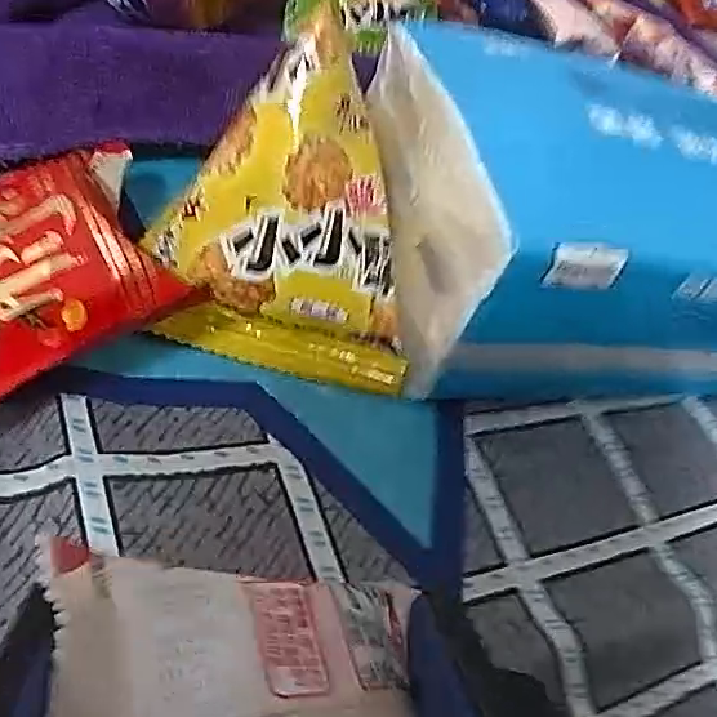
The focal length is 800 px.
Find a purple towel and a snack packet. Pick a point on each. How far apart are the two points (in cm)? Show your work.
Purple towel: pixel (9, 61), depth ≈ 18.0 cm
Snack packet: pixel (281, 228), depth ≈ 16.4 cm
Difference across the image ≈ 8.2 cm
Depth difference = 18.0 - 16.4 = 1.6 cm
Distance = √(difference across the image² + depth difference²) = √(8.2² + 1.6²) = 8.4 cm
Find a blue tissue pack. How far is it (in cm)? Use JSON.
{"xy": [596, 228], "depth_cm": 14.6}
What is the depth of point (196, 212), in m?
0.168
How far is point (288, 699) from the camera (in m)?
0.109
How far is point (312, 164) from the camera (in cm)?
16.0
